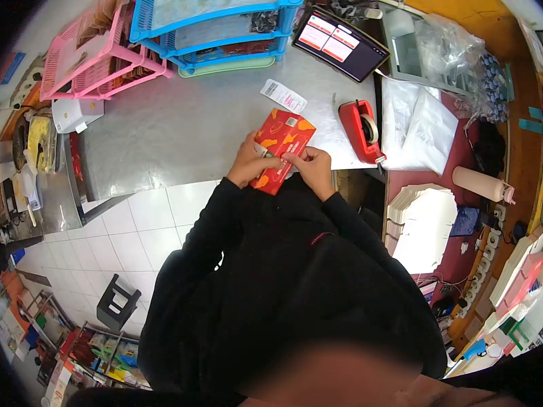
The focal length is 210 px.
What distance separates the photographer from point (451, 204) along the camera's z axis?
0.586 metres

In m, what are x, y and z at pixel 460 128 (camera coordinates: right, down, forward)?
(0.750, -0.315, 0.543)

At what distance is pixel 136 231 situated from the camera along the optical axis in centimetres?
157.2

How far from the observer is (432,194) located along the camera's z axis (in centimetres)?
56.8

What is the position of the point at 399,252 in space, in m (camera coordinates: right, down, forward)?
(0.455, 0.177, 0.633)

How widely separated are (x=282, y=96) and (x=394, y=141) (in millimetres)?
387

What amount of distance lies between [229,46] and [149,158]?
1.472 feet

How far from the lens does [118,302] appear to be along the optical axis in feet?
5.920

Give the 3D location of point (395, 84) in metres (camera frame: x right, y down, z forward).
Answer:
(0.392, -0.395, 0.508)

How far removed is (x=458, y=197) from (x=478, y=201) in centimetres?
21.3

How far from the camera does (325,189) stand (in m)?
0.429

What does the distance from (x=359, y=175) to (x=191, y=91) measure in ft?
3.550

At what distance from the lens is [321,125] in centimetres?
61.5

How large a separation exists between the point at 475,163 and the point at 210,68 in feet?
3.740

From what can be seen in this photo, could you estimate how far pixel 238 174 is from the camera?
0.410 m

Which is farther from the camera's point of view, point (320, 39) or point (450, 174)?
point (450, 174)

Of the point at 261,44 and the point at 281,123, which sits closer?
the point at 281,123

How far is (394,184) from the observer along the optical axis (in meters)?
0.645

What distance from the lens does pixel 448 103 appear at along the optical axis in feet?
1.778

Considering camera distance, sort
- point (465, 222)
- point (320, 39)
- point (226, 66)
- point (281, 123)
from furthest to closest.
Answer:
point (465, 222) → point (226, 66) → point (320, 39) → point (281, 123)

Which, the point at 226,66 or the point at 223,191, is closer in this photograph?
the point at 223,191

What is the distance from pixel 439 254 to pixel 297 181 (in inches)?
28.14

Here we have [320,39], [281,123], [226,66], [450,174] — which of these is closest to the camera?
[281,123]
